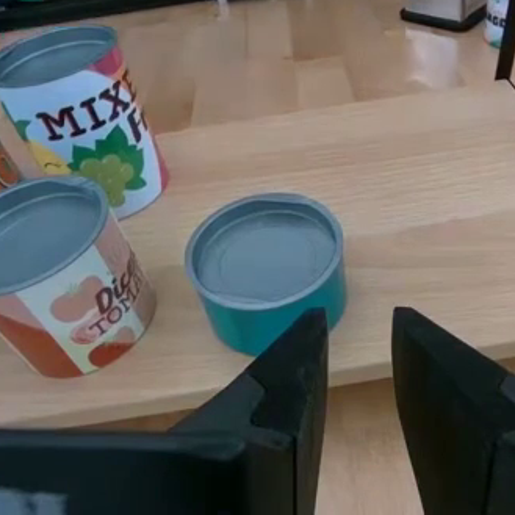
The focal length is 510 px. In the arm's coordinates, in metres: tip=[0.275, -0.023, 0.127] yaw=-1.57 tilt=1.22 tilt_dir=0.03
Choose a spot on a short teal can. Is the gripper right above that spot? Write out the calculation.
Short teal can: pixel (266, 273)
Where the gripper would land: (366, 496)
Error right in the image ~ -0.033 m
Error up in the image ~ 0.075 m
Image right, in the arm's axes = (cos(yaw), sin(yaw)) = (cos(-1.57), sin(-1.57)) = (0.001, -1.000)
Image up, in the arm's axes = (-sin(yaw), cos(yaw)) = (1.000, 0.001)
Move = error right * image right + error up * image up = -0.033 * (0.001, -1.000) + 0.075 * (1.000, 0.001) = (0.075, 0.033) m
New position = tip + move = (0.275, -0.023) + (0.075, 0.033) = (0.350, 0.010) m
Distance to move = sqrt(0.075**2 + 0.033**2) = 0.082 m
Lined up (within 0.02 m)? 0.082 >= 0.02, so no
